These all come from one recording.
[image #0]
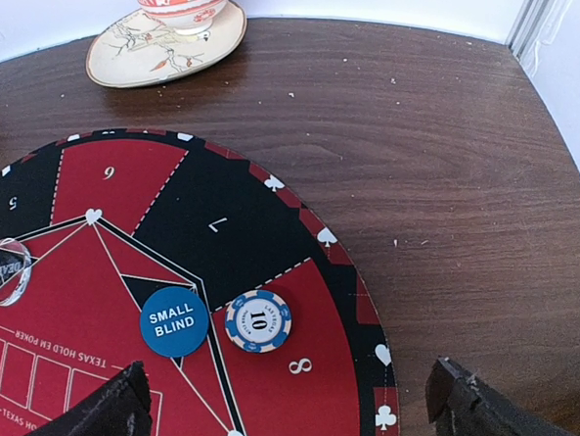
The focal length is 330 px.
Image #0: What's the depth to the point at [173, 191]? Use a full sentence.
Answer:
The point at [173, 191] has a depth from the camera of 0.253 metres.
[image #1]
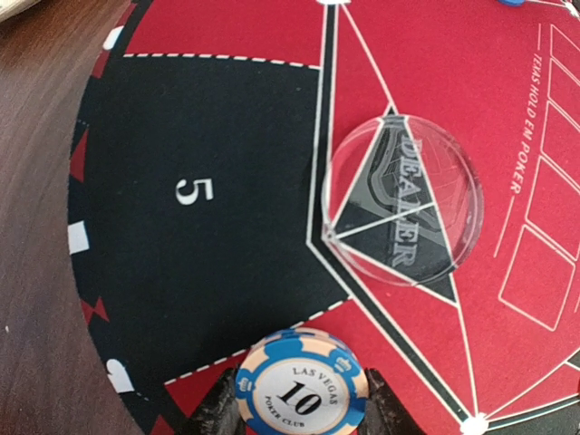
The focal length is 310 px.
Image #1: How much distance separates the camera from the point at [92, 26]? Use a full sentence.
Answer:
The point at [92, 26] appears at a camera distance of 0.111 metres.
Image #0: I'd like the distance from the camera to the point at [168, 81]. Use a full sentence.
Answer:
Seen from the camera, the point at [168, 81] lies at a depth of 0.322 metres.
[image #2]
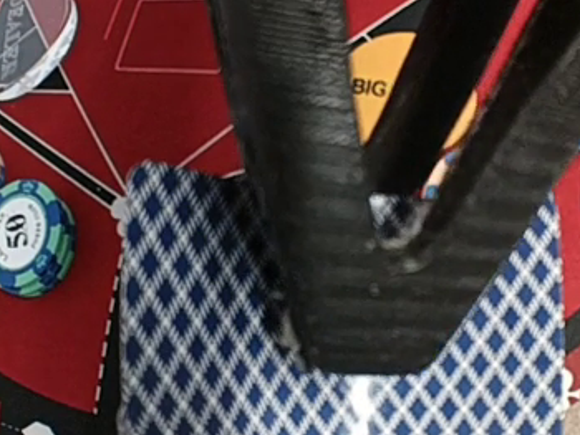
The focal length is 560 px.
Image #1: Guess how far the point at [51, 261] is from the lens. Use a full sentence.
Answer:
The z-distance from the camera to the point at [51, 261] is 0.102 metres.
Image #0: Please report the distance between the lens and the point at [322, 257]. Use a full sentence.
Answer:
Seen from the camera, the point at [322, 257] lies at a depth of 0.229 metres.
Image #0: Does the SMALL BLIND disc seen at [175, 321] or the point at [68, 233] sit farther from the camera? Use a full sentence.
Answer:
Seen from the camera, of the SMALL BLIND disc seen at [175, 321] and the point at [68, 233] the further one is the point at [68, 233].
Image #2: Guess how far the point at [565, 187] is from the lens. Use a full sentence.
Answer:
In camera coordinates, the point at [565, 187] has a depth of 0.165 metres.
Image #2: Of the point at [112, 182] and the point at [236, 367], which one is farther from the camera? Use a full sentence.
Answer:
Of the two, the point at [236, 367] and the point at [112, 182], the farther is the point at [112, 182].
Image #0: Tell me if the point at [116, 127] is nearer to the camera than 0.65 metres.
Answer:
Yes
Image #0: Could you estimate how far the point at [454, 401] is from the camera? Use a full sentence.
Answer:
The z-distance from the camera to the point at [454, 401] is 0.078 metres.
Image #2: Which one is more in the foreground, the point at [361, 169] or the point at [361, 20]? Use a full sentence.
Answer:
Comparing how far the point at [361, 169] and the point at [361, 20] are from the camera, the nearer is the point at [361, 169].
